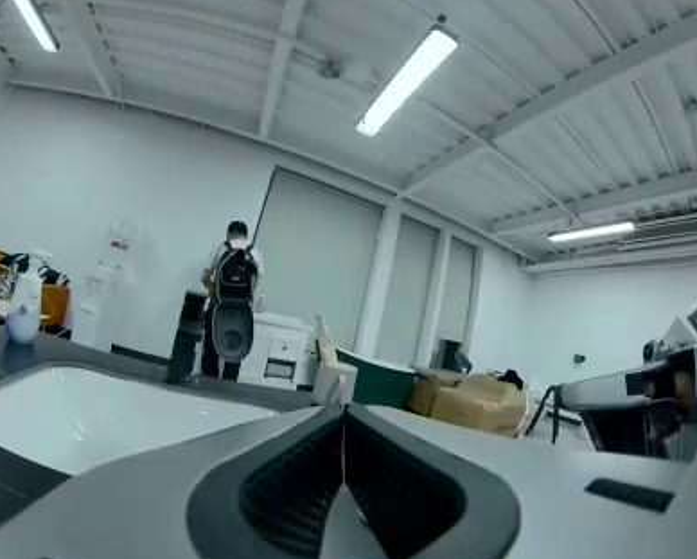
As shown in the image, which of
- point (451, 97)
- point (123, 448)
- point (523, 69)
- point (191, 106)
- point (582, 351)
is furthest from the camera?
point (582, 351)

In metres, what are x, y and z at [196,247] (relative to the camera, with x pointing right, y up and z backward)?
(-1.669, 0.351, -2.730)

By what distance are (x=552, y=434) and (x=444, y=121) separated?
3.96 metres

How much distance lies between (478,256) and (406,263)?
139.7cm

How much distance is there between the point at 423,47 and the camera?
1.33m

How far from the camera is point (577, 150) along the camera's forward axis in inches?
82.89

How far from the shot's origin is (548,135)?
2.08 m

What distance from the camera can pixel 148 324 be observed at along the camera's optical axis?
2.46 meters

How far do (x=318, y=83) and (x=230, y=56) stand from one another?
86.8 centimetres

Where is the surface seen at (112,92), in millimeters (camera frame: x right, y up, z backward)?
(-2708, 2150, -2102)

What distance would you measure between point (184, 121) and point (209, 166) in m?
0.69

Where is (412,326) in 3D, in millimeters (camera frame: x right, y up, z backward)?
(916, -674, -3836)

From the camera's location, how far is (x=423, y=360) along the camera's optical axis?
3.75 metres

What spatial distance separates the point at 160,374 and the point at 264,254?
2.74 meters

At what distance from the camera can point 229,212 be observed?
2.90 meters

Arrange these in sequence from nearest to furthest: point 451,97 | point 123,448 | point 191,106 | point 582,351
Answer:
1. point 123,448
2. point 451,97
3. point 191,106
4. point 582,351

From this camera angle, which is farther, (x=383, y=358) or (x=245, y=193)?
(x=383, y=358)

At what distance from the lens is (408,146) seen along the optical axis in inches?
113.35

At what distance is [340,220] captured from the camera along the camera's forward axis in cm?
351.8

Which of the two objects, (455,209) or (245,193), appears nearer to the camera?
(245,193)

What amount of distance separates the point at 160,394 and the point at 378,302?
3232 mm

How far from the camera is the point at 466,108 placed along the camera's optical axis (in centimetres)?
212.3

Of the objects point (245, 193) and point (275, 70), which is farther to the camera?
point (245, 193)
